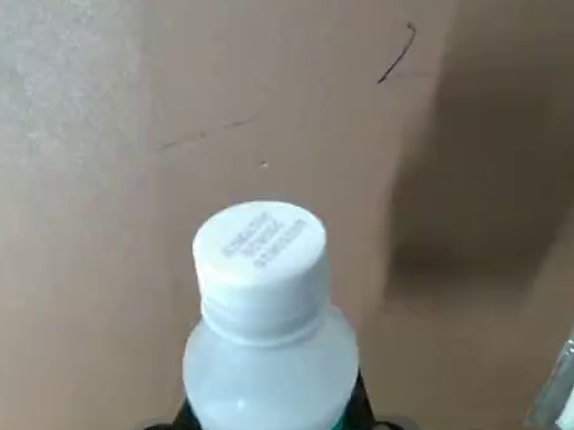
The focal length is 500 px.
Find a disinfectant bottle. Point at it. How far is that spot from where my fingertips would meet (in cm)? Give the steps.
Where the fingertips would meet: at (284, 387), depth ≈ 15.6 cm
Disinfectant bottle: at (272, 352), depth ≈ 10.6 cm
Ahead = object depth - fingertip depth = 10.6 - 15.6 = -5.0 cm
Right of the fingertips ≈ 0.0 cm
Down from the fingertips ≈ -2.5 cm
Total distance = √(ahead² + right² + down²) = √((-5.0)² + 0.0² + (-2.5)²) = 5.6 cm
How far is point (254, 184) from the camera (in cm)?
18.9
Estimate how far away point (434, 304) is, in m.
0.212
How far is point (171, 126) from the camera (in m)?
0.179
